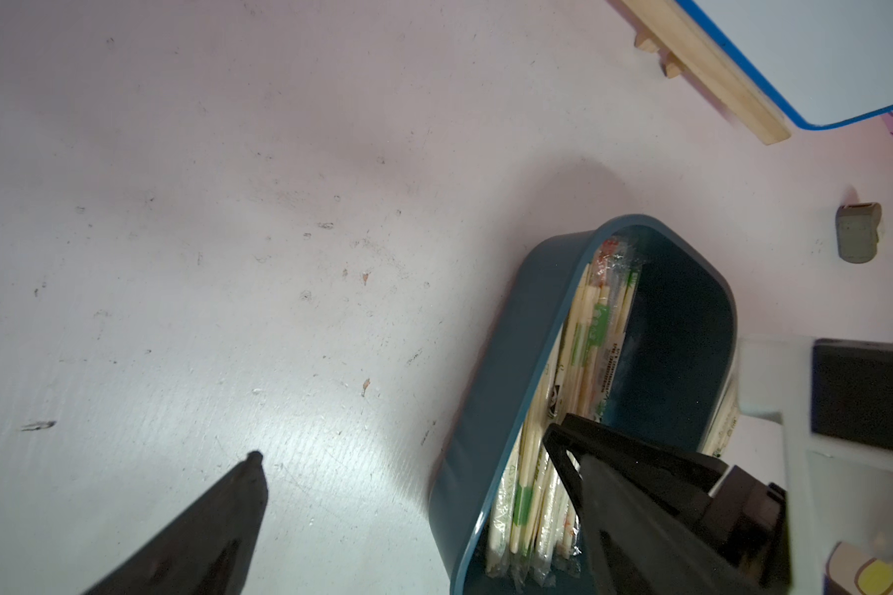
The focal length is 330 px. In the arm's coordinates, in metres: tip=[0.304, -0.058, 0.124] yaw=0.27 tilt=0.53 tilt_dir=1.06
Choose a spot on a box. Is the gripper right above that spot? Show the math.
Box: pixel (487, 371)
Spot straight below the gripper: (346, 366)
Error right in the picture ≈ 0.088 m
Error up in the picture ≈ -0.010 m
Picture right, in the arm's axes = (cos(yaw), sin(yaw)) = (cos(0.27), sin(0.27)) = (0.964, 0.267)
Picture up, in the arm's axes = (-sin(yaw), cos(yaw)) = (-0.267, 0.964)
Move = error right · picture right + error up · picture up = 0.088 · (0.964, 0.267) + (-0.010) · (-0.267, 0.964) = (0.088, 0.014) m
Goal = tip + move = (0.304, -0.058) + (0.088, 0.014) = (0.392, -0.044) m
Length of the move = √(0.088² + 0.014²) = 0.089 m
Lined up (within 0.02 m)? 0.089 ≥ 0.02, so no
